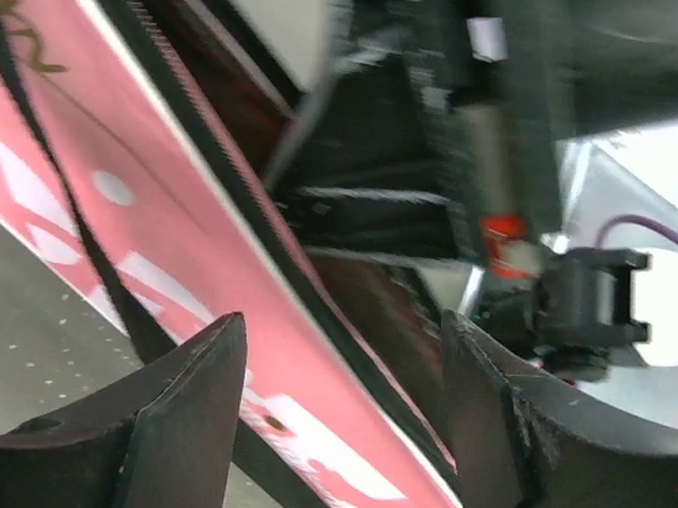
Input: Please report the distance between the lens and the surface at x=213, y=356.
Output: 112 mm
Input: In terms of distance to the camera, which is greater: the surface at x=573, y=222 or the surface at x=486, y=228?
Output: the surface at x=573, y=222
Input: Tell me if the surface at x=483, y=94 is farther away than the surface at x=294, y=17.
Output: no
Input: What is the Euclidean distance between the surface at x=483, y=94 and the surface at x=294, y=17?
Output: 397 mm
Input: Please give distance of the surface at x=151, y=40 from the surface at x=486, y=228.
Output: 92 mm
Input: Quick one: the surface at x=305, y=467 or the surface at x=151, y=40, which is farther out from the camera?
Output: the surface at x=305, y=467
